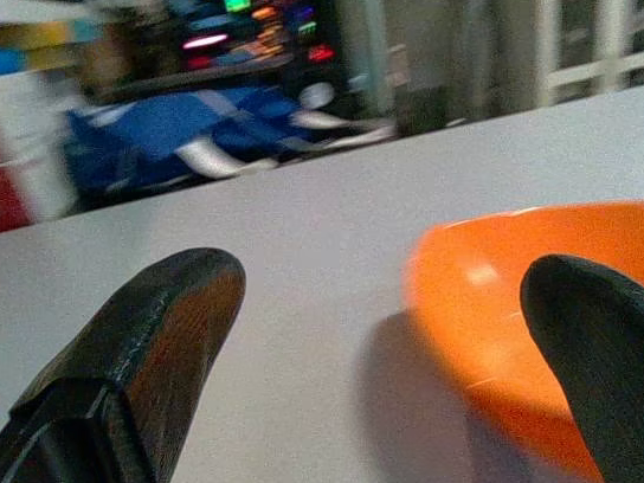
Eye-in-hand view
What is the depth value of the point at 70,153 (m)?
around 0.785 m
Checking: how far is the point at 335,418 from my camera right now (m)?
around 0.271 m
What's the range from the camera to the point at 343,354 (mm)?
around 315 mm
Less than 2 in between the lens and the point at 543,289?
no
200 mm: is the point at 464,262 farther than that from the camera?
yes
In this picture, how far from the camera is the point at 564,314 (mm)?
around 87 mm
